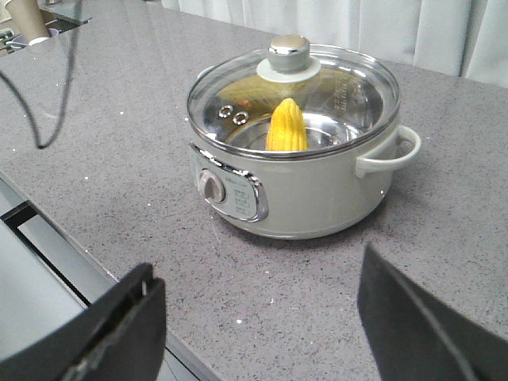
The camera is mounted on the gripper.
Please say if the pot at (293, 190) is on the left or right of the tool.

right

I'm trying to aim at the chrome knob at (288, 48) — tell me the sideways and up/down shift. (in centimetres) Number only. Count right and up as positive.

[+3, +6]

I need to center on the yellow corn at (286, 128). Shift left or right?

right

The yellow corn at (286, 128): how far in front of the fingers, along the direction the hand points (centimetres)? Number only.

36

